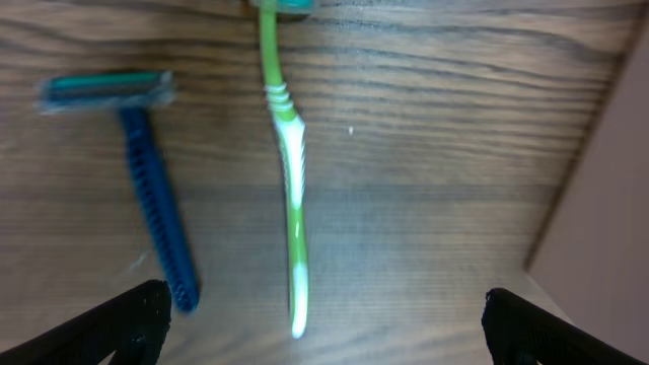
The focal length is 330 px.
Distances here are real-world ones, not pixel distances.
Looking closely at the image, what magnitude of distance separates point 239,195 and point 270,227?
21 mm

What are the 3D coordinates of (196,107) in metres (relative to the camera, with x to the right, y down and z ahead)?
(-0.051, -0.030, 0.130)

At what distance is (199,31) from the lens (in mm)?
119

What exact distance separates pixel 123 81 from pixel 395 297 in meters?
0.160

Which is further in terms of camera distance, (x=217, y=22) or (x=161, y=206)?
(x=161, y=206)

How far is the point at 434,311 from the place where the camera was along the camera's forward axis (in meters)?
0.186

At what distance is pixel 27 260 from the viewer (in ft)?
0.502

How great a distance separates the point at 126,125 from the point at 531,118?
6.60 inches

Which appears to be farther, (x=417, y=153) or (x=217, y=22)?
(x=417, y=153)

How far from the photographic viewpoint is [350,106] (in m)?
0.135

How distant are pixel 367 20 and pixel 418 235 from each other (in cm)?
10.1

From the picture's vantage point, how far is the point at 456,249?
16.9 centimetres

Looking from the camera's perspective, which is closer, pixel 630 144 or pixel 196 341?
pixel 630 144

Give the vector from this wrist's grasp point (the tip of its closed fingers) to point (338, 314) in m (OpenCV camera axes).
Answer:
(0.008, 0.039, 0.086)

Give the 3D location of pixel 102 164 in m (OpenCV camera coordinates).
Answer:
(-0.093, -0.008, 0.137)

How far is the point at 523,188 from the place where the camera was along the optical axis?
0.157 m

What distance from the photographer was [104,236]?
15.1 cm

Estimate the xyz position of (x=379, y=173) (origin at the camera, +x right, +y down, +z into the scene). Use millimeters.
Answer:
(24, -4, 148)

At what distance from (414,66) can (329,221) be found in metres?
0.077

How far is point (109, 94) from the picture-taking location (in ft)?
0.358

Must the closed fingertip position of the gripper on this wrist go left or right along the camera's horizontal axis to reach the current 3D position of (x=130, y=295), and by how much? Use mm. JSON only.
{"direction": "left", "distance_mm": 46}

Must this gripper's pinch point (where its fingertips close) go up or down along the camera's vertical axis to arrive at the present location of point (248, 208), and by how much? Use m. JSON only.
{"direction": "up", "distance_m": 0.022}

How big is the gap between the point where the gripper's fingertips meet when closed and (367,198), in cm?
6.7

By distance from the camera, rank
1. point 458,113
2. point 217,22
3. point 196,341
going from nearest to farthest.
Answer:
point 217,22
point 458,113
point 196,341

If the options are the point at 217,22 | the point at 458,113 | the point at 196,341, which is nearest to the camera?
the point at 217,22

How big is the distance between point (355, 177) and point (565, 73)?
0.097 m

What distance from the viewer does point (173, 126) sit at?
5.23 inches
